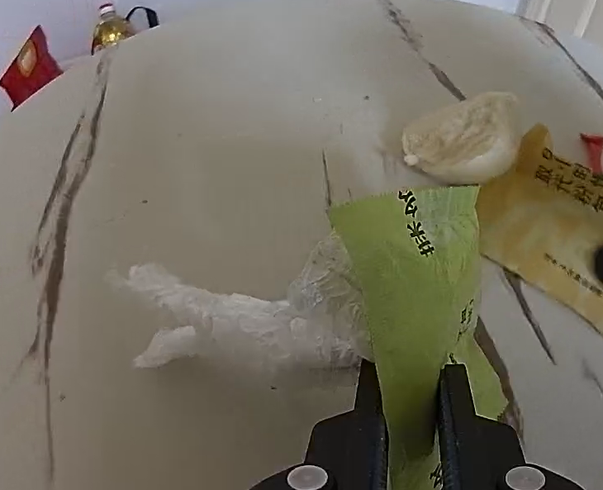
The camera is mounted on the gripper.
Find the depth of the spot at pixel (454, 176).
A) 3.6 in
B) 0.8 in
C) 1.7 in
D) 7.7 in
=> D)
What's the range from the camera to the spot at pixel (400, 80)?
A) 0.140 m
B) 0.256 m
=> B)
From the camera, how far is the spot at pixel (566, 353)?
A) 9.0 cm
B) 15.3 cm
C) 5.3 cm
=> B)
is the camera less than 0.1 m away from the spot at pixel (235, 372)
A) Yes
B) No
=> B)
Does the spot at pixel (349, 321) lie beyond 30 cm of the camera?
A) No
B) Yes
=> A)
